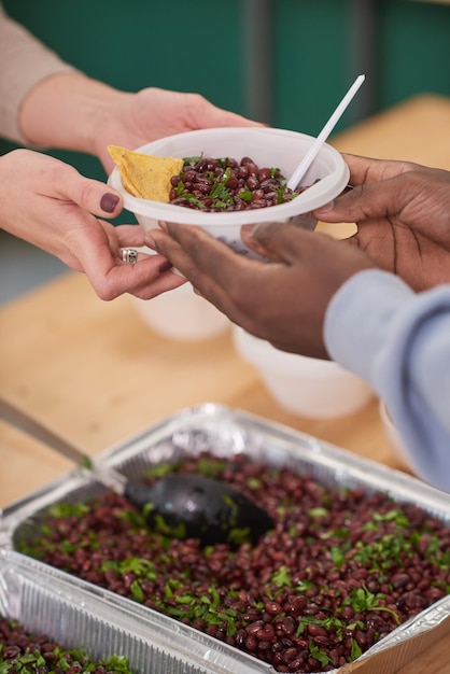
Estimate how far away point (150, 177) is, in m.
1.133
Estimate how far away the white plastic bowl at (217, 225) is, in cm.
112.7
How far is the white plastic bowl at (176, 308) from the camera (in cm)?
156.1
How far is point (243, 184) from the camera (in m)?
1.126
